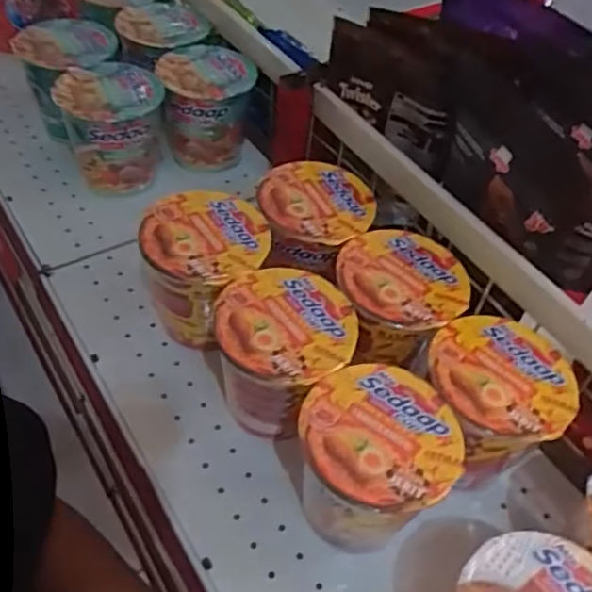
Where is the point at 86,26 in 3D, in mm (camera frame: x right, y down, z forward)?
(-238, -305, 715)

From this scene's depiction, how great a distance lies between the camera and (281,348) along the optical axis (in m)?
0.457

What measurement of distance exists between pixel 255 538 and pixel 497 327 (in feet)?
0.804

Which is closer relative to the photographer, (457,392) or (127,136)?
(457,392)

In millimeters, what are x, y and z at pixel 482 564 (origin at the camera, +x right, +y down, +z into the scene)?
(109, 157, 368)

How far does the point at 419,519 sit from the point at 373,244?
8.86 inches

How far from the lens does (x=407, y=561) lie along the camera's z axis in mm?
475

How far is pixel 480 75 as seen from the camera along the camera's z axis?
0.569 m

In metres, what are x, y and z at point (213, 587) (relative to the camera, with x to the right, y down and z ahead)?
(-0.059, 0.210, 0.454)

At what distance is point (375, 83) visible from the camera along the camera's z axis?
1.990ft

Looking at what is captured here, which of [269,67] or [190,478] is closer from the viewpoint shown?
[190,478]

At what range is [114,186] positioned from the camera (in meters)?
0.675

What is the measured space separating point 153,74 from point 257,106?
133mm

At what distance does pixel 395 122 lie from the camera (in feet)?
2.016

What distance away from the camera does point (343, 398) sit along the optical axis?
43.4cm

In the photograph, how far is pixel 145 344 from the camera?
0.577 m

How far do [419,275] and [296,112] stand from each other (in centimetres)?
24.8

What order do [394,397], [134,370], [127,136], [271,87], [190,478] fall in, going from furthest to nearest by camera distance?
[271,87] > [127,136] > [134,370] > [190,478] > [394,397]

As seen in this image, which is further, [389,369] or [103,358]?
[103,358]

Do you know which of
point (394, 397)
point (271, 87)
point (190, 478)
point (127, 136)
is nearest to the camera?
point (394, 397)

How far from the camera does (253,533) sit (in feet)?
1.560

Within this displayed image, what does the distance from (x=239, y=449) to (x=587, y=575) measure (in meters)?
0.267

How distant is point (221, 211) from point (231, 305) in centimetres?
10.3
